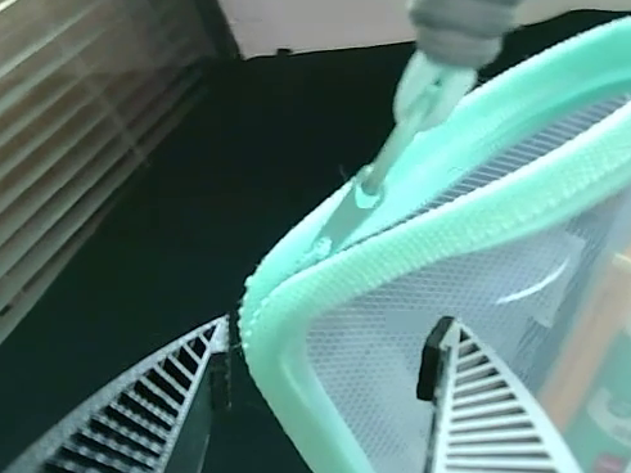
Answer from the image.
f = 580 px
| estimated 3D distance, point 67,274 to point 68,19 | 27.1 cm. |
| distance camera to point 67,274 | 56.4 cm. |
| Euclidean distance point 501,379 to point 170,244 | 46.5 cm. |
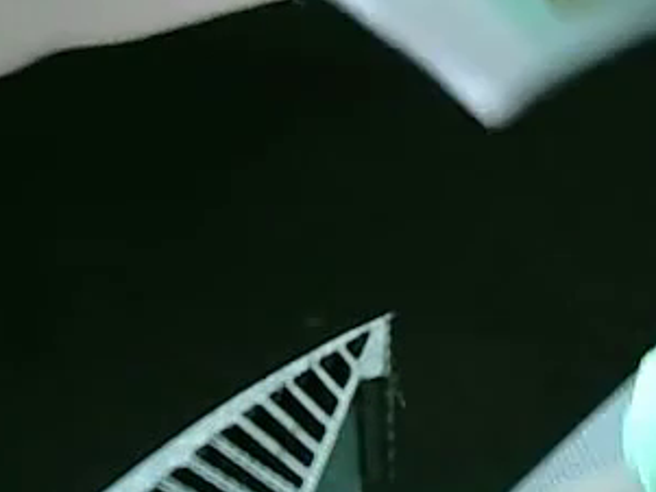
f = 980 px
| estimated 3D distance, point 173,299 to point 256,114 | 12.2 cm. |
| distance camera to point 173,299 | 49.2 cm. |
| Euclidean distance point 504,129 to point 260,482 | 42.7 cm. |
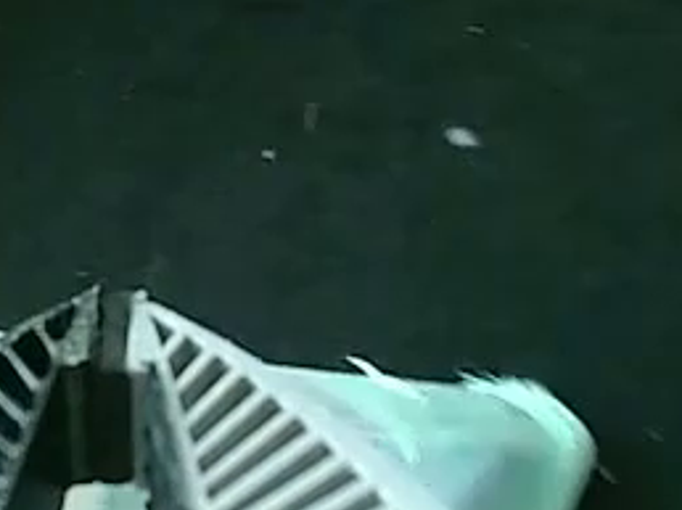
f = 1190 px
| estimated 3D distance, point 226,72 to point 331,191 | 4.5 cm. |
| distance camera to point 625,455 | 23.0 cm. |
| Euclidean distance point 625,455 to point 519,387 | 2.2 cm. |
